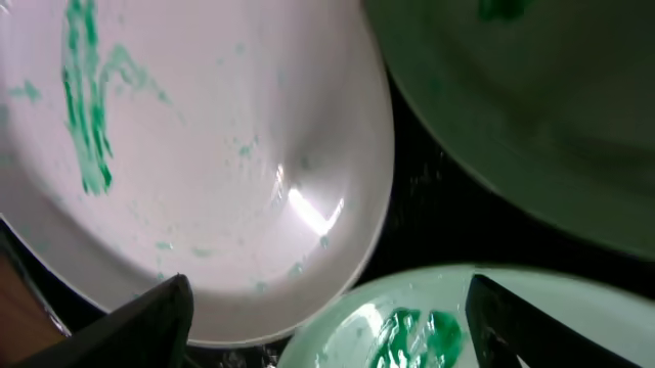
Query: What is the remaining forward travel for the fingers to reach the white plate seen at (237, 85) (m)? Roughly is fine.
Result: 0.05 m
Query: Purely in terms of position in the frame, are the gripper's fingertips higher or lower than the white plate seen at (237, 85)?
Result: lower
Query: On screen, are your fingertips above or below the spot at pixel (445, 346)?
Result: above
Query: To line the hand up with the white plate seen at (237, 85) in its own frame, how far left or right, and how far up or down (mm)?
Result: 32 mm to the left and 53 mm up
